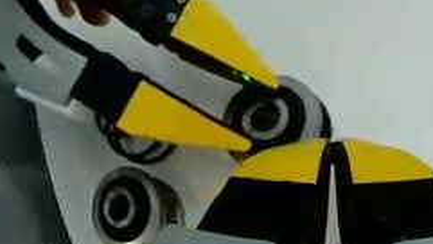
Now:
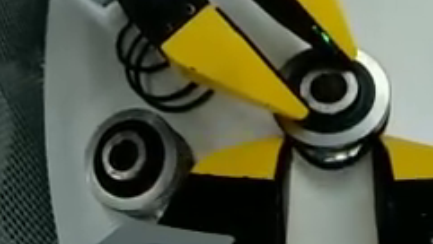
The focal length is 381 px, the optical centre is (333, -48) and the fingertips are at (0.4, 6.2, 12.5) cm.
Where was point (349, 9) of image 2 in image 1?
[260, 46]
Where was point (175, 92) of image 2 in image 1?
[148, 148]
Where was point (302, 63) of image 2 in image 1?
[239, 103]
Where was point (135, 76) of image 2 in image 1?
[116, 141]
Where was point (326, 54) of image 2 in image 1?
[254, 90]
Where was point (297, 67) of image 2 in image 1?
[235, 107]
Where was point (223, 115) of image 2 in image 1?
[189, 158]
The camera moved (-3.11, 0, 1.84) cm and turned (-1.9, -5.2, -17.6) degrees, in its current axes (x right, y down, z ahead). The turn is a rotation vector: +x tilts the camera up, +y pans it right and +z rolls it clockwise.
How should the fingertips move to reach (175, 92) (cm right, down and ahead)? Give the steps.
Same point in image 1: (148, 148)
Lens distortion: too large to triangulate
Depth ≈ 14.5 cm
Right of the camera ≈ -6.8 cm
Down from the camera ≈ 6.0 cm
Offset = (right, down, depth) - fingertips = (-6.8, 6.0, 14.5) - (0.4, 6.2, 12.5) = (-7.2, -0.2, 2.0) cm
Between the fingers? no
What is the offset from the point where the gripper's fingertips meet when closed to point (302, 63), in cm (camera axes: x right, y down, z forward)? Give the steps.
Same point in image 1: (239, 103)
Lens distortion: too large to triangulate
Depth ≈ 13.2 cm
Right of the camera ≈ -1.1 cm
Down from the camera ≈ 4.0 cm
Offset = (right, down, depth) - fingertips = (-1.1, 4.0, 13.2) - (0.4, 6.2, 12.5) = (-1.5, -2.2, 0.7) cm
Between the fingers? no
